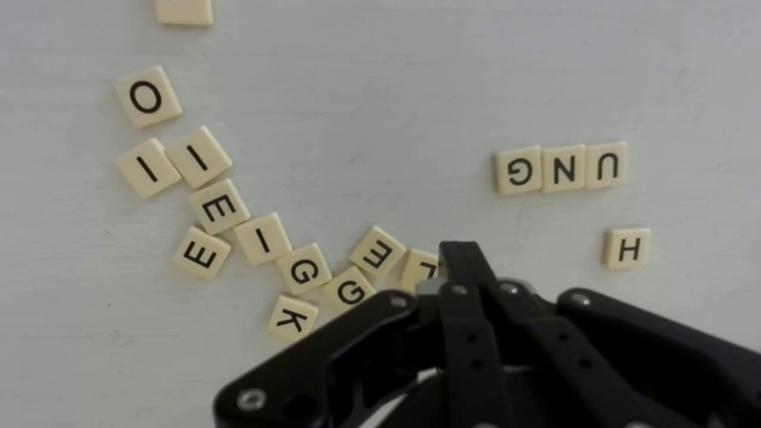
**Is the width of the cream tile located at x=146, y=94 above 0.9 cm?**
yes

